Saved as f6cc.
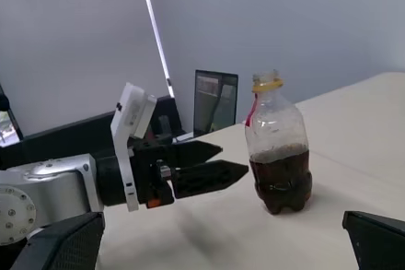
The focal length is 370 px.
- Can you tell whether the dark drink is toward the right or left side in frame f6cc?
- right
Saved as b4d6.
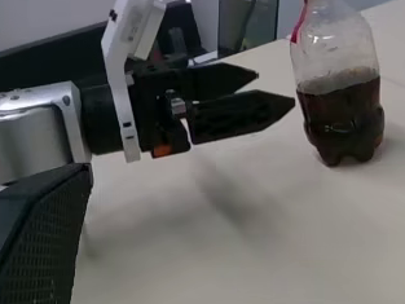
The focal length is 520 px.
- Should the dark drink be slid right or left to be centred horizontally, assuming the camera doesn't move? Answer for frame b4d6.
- left
